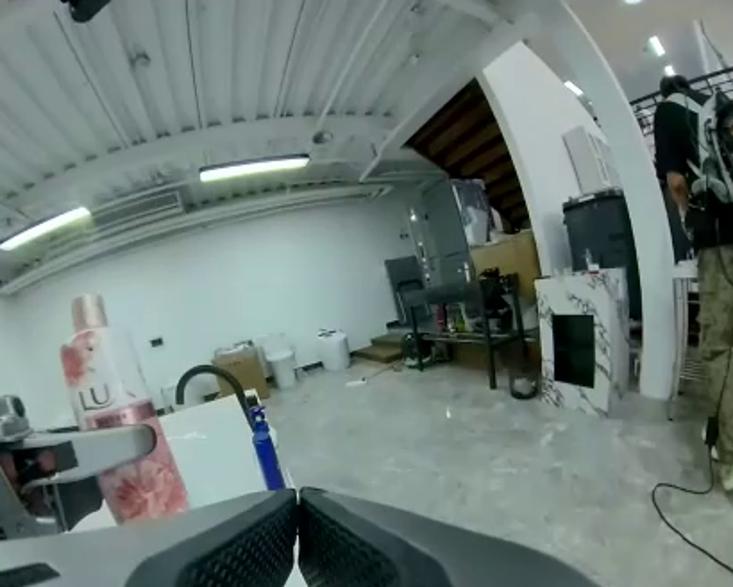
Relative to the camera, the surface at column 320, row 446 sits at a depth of 165.9 cm.
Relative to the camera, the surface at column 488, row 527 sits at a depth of 80.1 cm.
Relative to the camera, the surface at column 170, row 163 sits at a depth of 244.1 cm.
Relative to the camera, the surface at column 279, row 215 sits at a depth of 408.8 cm.
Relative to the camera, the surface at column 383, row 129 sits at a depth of 319.0 cm.
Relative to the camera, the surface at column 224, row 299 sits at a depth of 352.2 cm.
